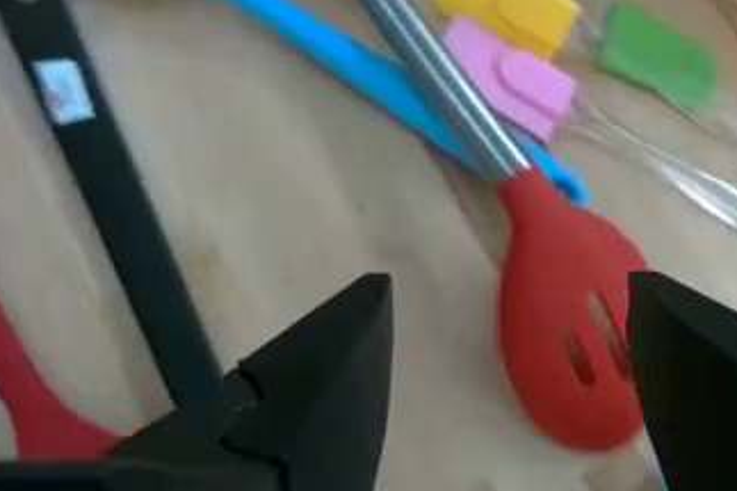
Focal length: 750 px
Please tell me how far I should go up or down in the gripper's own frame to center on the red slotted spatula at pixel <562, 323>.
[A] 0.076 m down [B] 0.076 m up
A
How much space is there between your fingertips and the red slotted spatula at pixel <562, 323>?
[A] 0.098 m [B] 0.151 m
B
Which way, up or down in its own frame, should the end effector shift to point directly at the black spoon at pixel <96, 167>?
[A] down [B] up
A
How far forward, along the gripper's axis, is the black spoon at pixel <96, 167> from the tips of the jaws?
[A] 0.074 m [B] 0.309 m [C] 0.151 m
C
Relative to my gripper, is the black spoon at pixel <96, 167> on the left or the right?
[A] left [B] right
A
